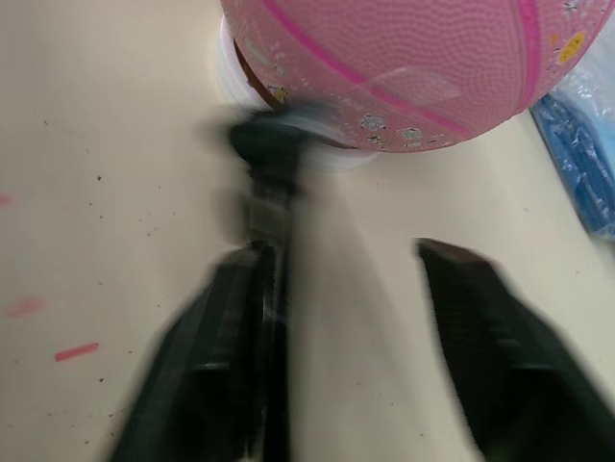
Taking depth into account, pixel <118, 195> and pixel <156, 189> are 12 millimeters apart.
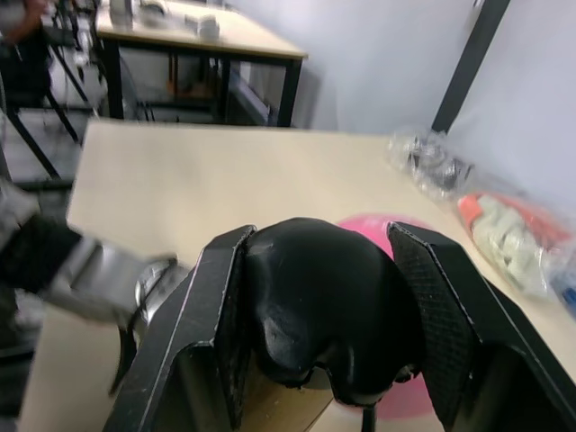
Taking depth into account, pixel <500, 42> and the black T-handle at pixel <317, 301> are 1026 millimeters apart.
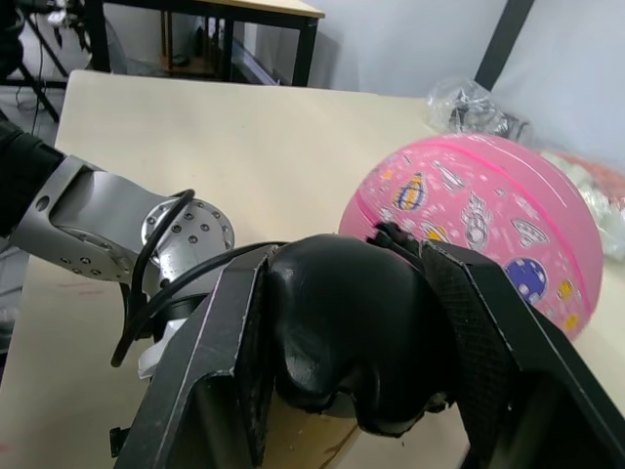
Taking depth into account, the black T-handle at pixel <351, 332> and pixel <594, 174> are 617 millimeters apart.
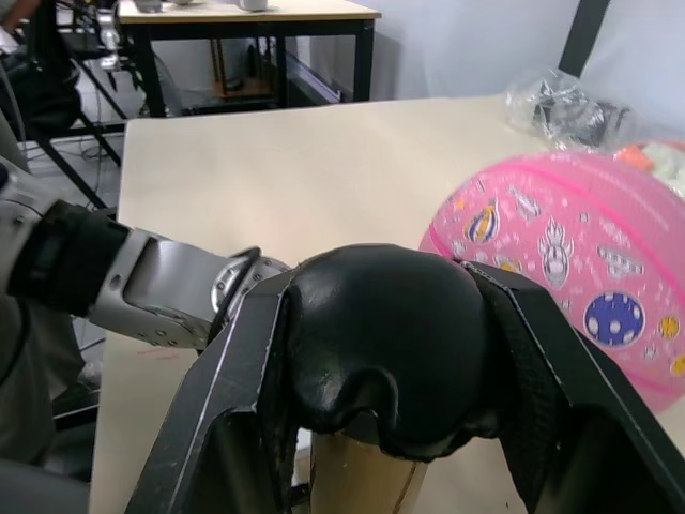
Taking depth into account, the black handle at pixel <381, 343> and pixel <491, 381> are 19 millimeters apart.
